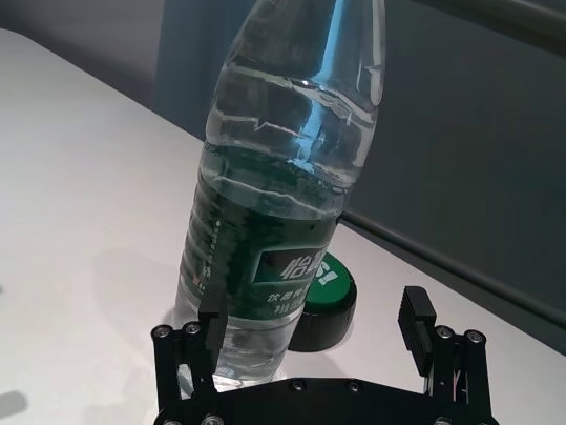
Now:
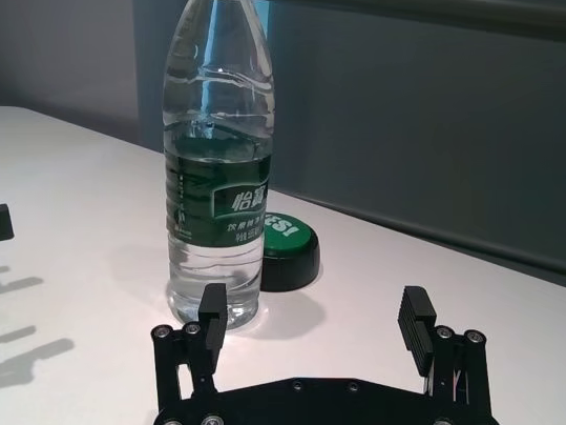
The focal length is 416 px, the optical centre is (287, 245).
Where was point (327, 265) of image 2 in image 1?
[358, 320]
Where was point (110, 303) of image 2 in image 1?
[87, 339]
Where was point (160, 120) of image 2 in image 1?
[179, 80]
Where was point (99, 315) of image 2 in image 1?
[69, 357]
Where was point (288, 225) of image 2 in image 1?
[325, 269]
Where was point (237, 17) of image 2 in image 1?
[363, 5]
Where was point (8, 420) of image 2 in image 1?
out of view
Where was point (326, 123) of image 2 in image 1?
hidden
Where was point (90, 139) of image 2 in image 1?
[95, 90]
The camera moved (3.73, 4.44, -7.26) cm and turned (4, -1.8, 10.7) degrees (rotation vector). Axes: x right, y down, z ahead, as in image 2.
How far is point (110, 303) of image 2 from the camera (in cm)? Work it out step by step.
Match in image 1: (87, 339)
Lens distortion: small
Corrected for the turn = (87, 339) rotated by (-4, 1.8, -10.7) degrees = (122, 403)
Disparity in y = 403 - 303 = 100 px
Pixels from centre = 403 - 245 = 158 px
Depth = (focal length × move down - pixels from centre × move ahead) / disparity = (416 × 4.44 - 158 × (-7.26)) / 100 = (1847.04 - (-1147.08)) / 100 = 2994.12 / 100 = 29.9 cm
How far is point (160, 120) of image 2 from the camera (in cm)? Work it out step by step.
Match in image 1: (179, 80)
Lens distortion: small
Corrected for the turn = (179, 80) rotated by (-4, 1.8, -10.7) degrees = (170, 135)
Disparity in y = 135 - 120 = 15 px
Pixels from centre = 135 - 245 = -110 px
Depth = (focal length × move down - pixels from centre × move ahead) / disparity = (416 × 4.44 - (-110) × (-7.26)) / 15 = (1847.04 - 798.6) / 15 = 1048.44 / 15 = 69.9 cm
